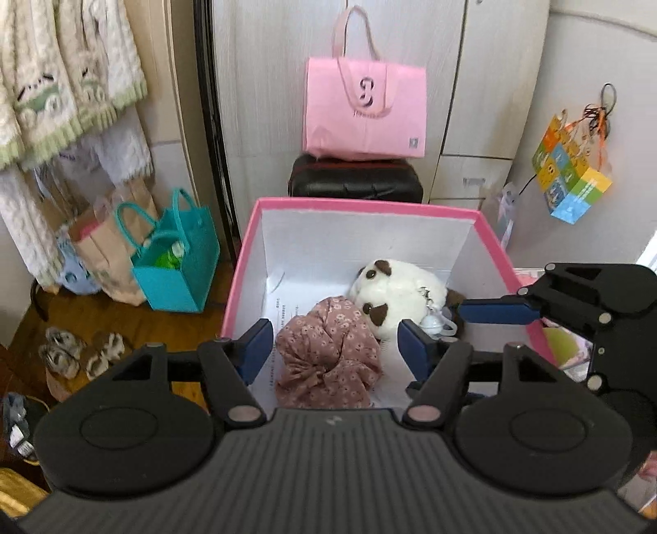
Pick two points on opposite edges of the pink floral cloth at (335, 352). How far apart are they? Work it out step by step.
True size ≈ 7.9 cm
Endpoints: (279, 352), (379, 352)
Size in the image = 379 - 279 = 100 px
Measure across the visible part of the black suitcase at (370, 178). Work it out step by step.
True size ≈ 34.7 cm
Endpoints: (290, 175), (419, 181)
Size in the image = √((419 - 290)² + (181 - 175)²) = 129 px
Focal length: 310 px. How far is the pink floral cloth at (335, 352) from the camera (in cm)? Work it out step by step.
Distance = focal length · true size / size in the image = 310 · 7.9 / 100 = 24.5 cm
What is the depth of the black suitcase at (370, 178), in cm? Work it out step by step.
Distance = focal length · true size / size in the image = 310 · 34.7 / 129 = 83.4 cm
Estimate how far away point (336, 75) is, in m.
0.685
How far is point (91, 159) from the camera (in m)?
0.830
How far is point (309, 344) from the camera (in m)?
0.233
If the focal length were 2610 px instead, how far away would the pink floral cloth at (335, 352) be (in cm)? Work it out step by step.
Distance = focal length · true size / size in the image = 2610 · 7.9 / 100 = 206.2 cm
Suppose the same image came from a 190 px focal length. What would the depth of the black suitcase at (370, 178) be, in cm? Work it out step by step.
Distance = focal length · true size / size in the image = 190 · 34.7 / 129 = 51.1 cm
